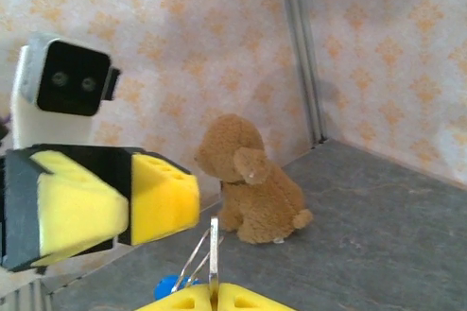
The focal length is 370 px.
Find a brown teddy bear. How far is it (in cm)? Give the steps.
Pixel: (265, 209)
Edges: (206, 132), (283, 238)
Size in the image = √((283 - 206)² + (238 - 132)²) = 131 px
Real size ≈ 22.5 cm
Depth = focal length · real size / size in the image = 370 · 22.5 / 131 = 63.5 cm
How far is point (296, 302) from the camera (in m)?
0.536
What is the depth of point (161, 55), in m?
0.722
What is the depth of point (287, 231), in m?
0.632
